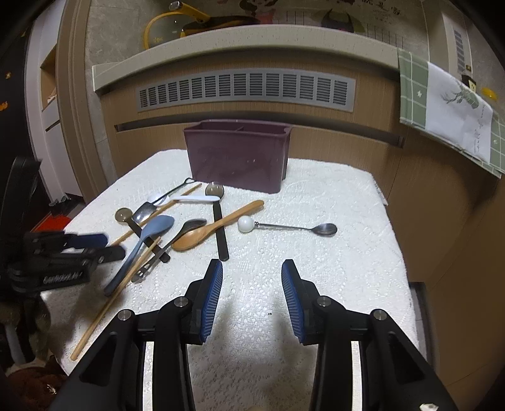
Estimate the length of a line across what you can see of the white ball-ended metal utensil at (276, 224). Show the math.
True size: about 13.7 cm
Edges: (237, 223), (337, 228)
Size in pixels = sqrt((337 - 237)^2 + (228 - 223)^2) = 100 px
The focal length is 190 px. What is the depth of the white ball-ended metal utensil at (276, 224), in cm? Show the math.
Distance from the camera = focal length * true size / size in pixels = 190 * 13.7 / 100 = 26.0 cm
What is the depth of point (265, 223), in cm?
27.2
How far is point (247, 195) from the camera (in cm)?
32.7
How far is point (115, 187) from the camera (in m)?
0.362
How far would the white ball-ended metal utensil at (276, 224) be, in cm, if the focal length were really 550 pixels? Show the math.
Distance from the camera = focal length * true size / size in pixels = 550 * 13.7 / 100 = 75.3 cm
